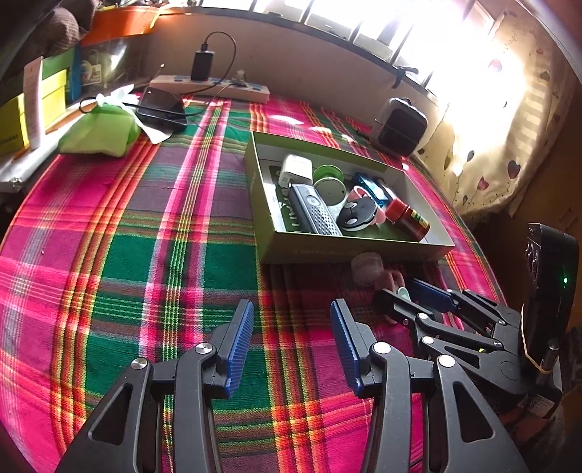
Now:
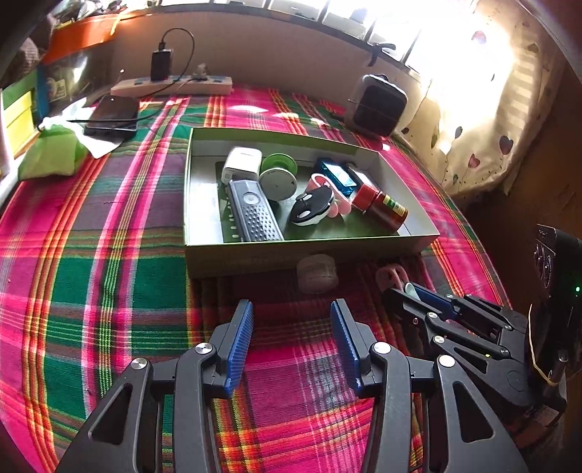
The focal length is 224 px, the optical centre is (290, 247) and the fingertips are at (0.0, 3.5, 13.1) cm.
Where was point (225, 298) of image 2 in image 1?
[290, 284]
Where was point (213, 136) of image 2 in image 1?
[265, 141]
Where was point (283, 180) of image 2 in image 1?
[335, 188]
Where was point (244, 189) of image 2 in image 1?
[306, 192]
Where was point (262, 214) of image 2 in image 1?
[324, 215]
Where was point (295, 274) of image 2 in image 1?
[350, 267]
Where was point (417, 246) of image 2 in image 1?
[436, 255]
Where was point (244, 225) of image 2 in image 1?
[312, 222]
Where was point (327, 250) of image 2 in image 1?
[376, 249]
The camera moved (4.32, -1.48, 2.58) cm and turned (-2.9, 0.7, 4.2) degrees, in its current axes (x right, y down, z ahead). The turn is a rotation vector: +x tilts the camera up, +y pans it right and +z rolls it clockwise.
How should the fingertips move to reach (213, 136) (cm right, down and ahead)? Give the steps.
In image 1: (265, 141)
Lens distortion: too large to triangulate
Depth by eye: about 19.9 cm
Right of the camera: about -7.8 cm
Down from the camera: about -11.3 cm
Offset = (right, down, depth) - fingertips = (-7.8, -11.3, 19.9) - (0.0, 3.5, 13.1) = (-7.8, -14.8, 6.8) cm
If I closed now, would that point be between the fingertips? no
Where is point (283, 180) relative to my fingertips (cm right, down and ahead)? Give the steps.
In image 1: (335, 188)
Lens distortion: small
Corrected for the turn = (335, 188) rotated by (2.9, -0.7, -4.2) degrees = (328, 173)
Disparity in x = 328 - 283 = 45 px
Pixels from centre = 328 - 290 = 38 px
Depth = (focal length * move right - pixels from centre * move ahead) / disparity = (224 * 4.32 - 38 * 2.58) / 45 = (967.68 - 98.04) / 45 = 869.64 / 45 = 19.3 cm
Right of the camera: about -0.6 cm
Down from the camera: about -6.0 cm
Offset = (right, down, depth) - fingertips = (-0.6, -6.0, 19.3) - (0.0, 3.5, 13.1) = (-0.6, -9.5, 6.2) cm
If I closed now, would that point be between the fingertips? no
